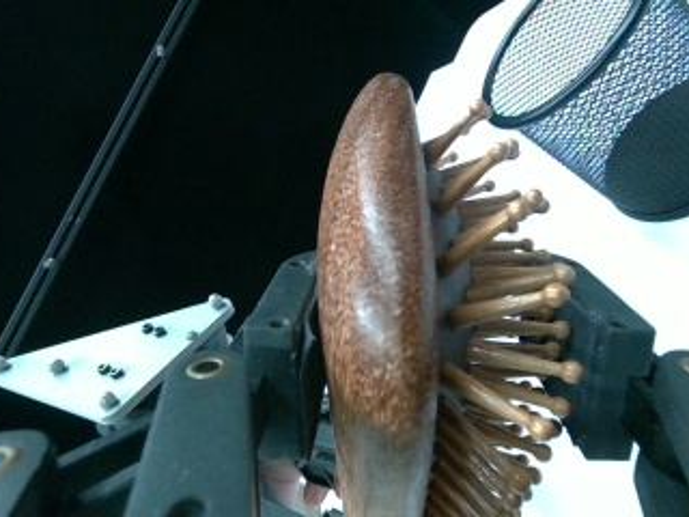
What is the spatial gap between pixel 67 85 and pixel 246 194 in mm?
473

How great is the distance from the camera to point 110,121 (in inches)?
46.58

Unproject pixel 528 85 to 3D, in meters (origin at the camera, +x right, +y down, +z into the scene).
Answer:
(0.094, -0.088, 0.229)

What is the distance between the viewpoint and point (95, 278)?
122.5cm

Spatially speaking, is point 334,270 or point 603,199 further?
point 603,199

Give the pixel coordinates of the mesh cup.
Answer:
(644, 106)

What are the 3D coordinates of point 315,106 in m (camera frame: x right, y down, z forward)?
(-0.081, -0.443, 1.377)

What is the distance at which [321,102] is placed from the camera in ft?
4.529

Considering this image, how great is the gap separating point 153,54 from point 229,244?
0.505m

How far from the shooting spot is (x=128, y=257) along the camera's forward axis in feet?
4.084

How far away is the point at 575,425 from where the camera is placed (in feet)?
0.250

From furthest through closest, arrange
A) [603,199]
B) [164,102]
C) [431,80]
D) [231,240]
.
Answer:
1. [231,240]
2. [164,102]
3. [431,80]
4. [603,199]

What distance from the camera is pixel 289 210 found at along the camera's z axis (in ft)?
4.576

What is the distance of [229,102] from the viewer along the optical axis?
1280 millimetres

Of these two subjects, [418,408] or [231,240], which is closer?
[418,408]

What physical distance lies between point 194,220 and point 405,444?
1.304 meters

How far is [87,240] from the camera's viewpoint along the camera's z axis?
3.942ft

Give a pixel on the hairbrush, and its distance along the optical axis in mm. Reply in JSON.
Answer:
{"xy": [382, 281], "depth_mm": 62}

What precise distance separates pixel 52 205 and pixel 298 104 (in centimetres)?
66.5
